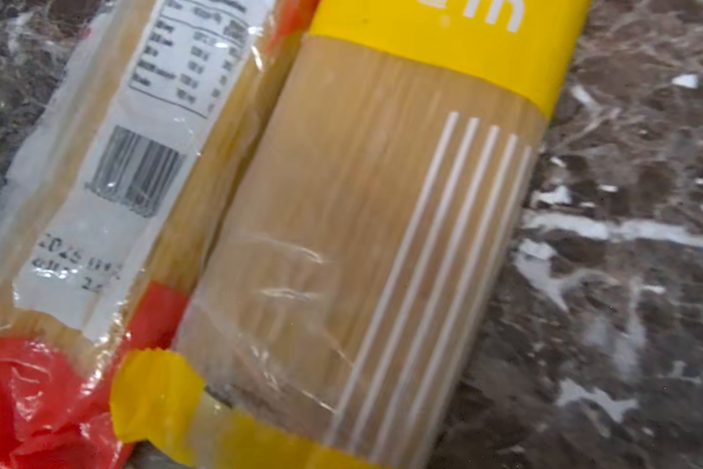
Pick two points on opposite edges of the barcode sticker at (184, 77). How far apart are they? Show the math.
Real size ≈ 3.2 cm
Opposite edges: (135, 53), (226, 98)
Size in the image = √((226 - 135)² + (98 - 53)²) = 102 px
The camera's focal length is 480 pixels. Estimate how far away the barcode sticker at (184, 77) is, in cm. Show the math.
Distance from the camera = focal length × real size / size in the image = 480 × 3.2 / 102 = 15.1 cm
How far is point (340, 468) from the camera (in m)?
0.11
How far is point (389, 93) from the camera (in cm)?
13.3
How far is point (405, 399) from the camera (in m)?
0.12
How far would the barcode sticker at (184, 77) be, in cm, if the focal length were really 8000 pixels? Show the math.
Distance from the camera = focal length × real size / size in the image = 8000 × 3.2 / 102 = 251.0 cm
